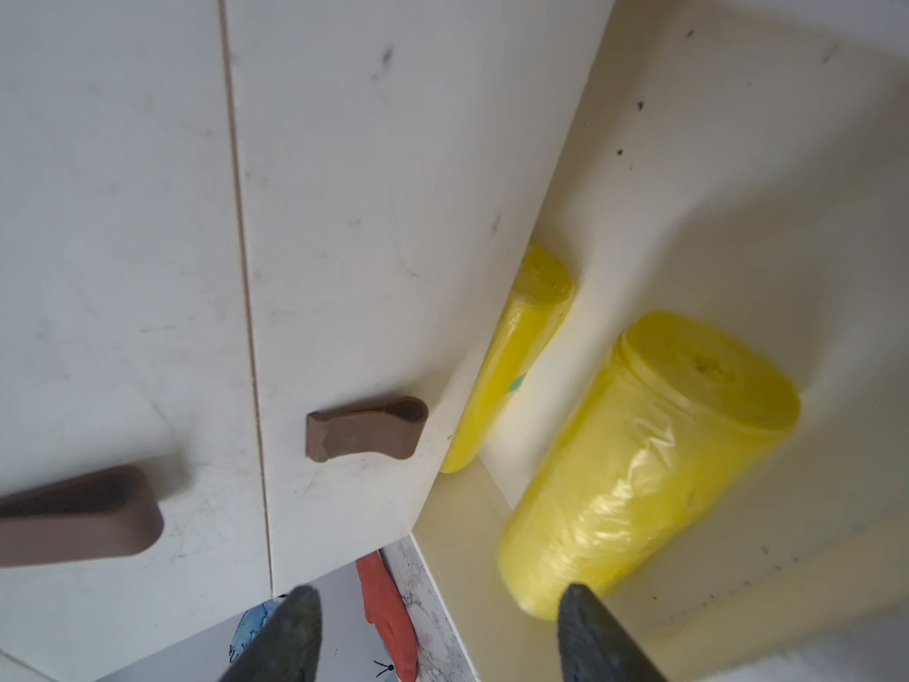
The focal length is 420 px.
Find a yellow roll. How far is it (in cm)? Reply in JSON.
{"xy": [688, 407], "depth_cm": 11.7}
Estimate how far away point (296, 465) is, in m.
0.138
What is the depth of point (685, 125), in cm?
14.9
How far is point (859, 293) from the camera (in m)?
0.120
